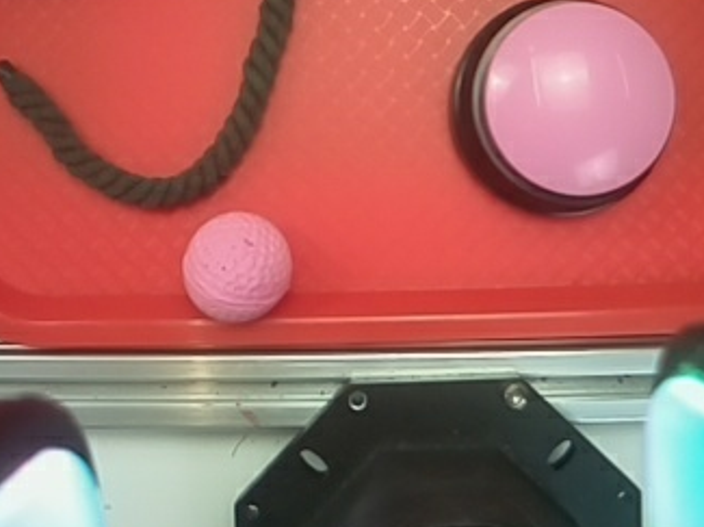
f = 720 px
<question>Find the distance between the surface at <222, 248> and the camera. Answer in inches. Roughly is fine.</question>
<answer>around 10 inches</answer>
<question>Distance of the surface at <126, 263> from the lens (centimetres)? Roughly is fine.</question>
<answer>around 29 centimetres</answer>
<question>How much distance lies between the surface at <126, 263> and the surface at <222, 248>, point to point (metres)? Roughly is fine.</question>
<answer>around 0.05 metres</answer>
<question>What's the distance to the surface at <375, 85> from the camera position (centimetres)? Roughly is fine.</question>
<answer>around 29 centimetres</answer>
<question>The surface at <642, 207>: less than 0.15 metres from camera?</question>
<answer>nope</answer>
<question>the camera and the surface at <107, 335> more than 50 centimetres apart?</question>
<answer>nope</answer>
